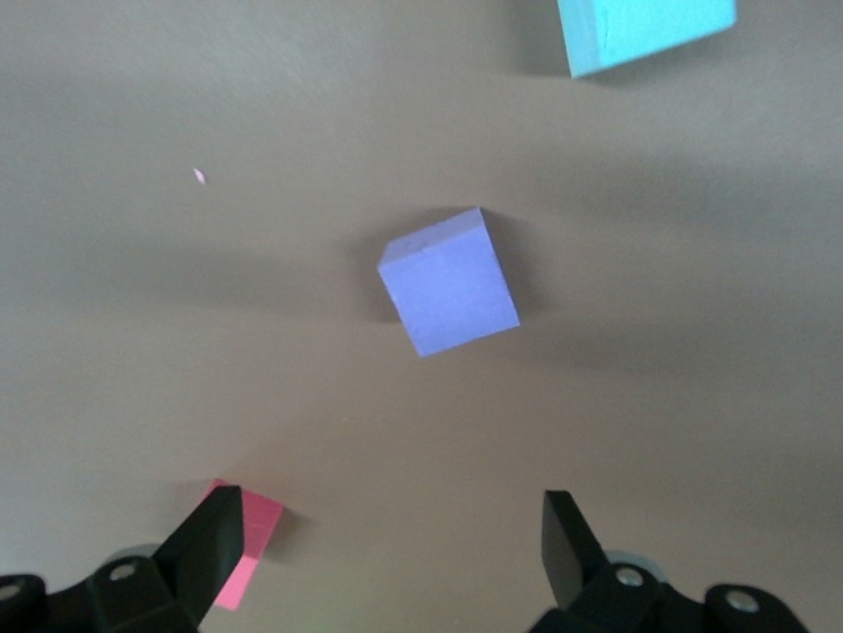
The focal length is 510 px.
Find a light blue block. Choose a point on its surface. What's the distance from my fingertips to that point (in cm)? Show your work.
Where the fingertips would meet: at (393, 515), depth ≈ 16.4 cm
Light blue block: at (440, 271), depth ≈ 27.7 cm
Forward = object depth - fingertip depth = 27.7 - 16.4 = 11.3 cm
Right of the fingertips ≈ 1.8 cm
Down from the fingertips ≈ -9.0 cm
Distance = sqrt(forward^2 + right^2 + down^2) = sqrt(11.3^2 + 1.8^2 + (-9.0)^2) = 14.6 cm
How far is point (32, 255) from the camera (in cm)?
35.0
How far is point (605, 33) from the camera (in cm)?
22.8
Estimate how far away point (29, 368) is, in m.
0.386
